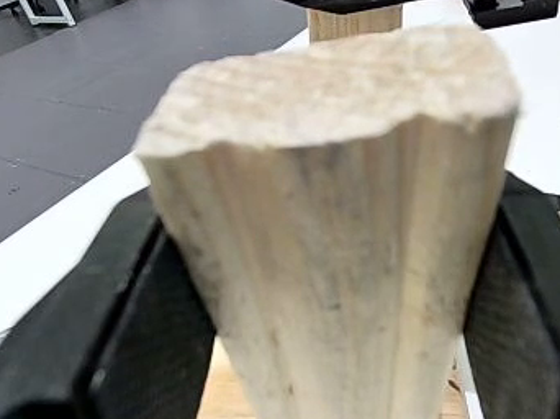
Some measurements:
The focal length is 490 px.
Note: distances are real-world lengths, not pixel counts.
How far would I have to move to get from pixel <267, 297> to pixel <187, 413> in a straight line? Approximately 2.2 centimeters.
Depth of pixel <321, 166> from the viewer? 5.9 centimeters, roughly.
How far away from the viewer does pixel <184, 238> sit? The depth is 7.1 centimeters.
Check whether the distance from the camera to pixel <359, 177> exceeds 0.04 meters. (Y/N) Y
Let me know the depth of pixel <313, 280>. Roughly 7.0 centimeters from the viewpoint.
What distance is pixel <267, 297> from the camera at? Roughly 7.4 centimeters.
